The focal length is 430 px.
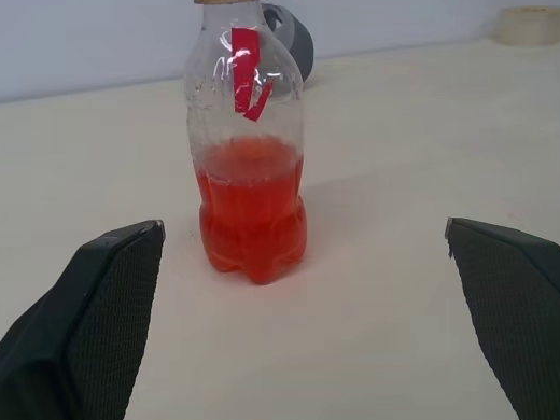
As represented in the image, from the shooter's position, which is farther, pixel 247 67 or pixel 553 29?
pixel 553 29

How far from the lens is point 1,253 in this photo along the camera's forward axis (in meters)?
0.277

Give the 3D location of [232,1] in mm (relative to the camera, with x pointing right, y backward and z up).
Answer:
(-21, -178, 89)

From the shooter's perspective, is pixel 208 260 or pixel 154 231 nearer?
pixel 154 231

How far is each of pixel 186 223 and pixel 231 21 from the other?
0.152m

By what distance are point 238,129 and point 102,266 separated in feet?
0.426

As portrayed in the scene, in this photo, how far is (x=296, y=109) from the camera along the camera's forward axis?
20.8cm

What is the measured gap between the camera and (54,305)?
0.211 ft

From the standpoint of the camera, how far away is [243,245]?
226 mm

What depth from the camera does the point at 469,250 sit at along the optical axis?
0.095 meters

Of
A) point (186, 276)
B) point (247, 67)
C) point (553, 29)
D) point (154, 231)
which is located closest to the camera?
point (154, 231)

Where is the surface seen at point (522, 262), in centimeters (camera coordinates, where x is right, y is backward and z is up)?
(4.3, -7.6, -0.9)

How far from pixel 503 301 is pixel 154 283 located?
73 millimetres

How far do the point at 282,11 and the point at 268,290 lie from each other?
0.396m

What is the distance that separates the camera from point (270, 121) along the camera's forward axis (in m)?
0.194

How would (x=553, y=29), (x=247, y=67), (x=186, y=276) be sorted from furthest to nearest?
(x=553, y=29)
(x=186, y=276)
(x=247, y=67)

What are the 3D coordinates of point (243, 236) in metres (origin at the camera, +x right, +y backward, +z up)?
(-0.019, -0.224, -0.014)

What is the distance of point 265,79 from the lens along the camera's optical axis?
0.185 metres

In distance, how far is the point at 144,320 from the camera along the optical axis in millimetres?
89

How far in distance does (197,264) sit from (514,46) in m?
0.666

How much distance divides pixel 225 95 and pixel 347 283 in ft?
0.404

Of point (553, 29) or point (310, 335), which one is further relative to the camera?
point (553, 29)

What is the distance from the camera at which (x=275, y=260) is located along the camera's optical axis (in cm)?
23.4
